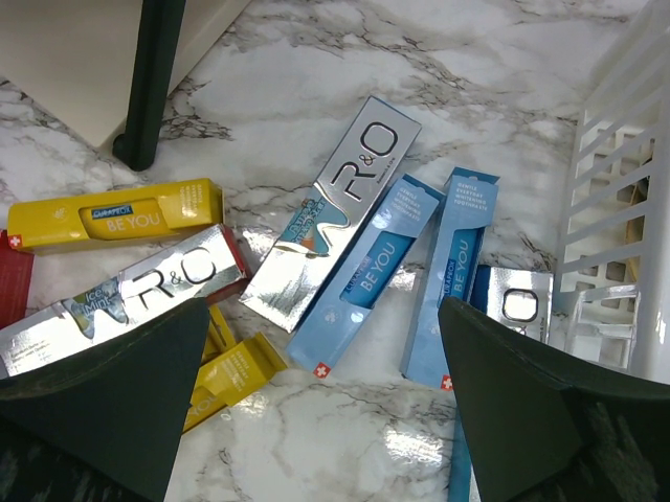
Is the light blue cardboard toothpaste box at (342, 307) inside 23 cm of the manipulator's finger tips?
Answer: Yes.
